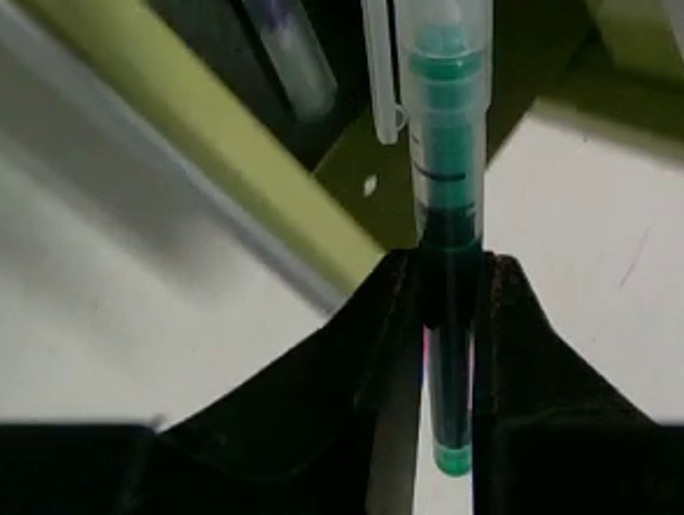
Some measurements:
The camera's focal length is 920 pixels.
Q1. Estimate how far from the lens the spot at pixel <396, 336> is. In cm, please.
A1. roughly 10.8 centimeters

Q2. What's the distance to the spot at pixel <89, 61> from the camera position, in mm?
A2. roughly 161 millimeters

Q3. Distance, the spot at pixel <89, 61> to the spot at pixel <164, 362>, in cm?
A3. roughly 15.0 centimeters

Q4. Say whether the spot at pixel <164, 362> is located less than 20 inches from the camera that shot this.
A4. yes

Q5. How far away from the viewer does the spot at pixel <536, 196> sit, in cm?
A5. roughly 40.3 centimeters

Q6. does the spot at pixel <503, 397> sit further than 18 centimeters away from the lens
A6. no

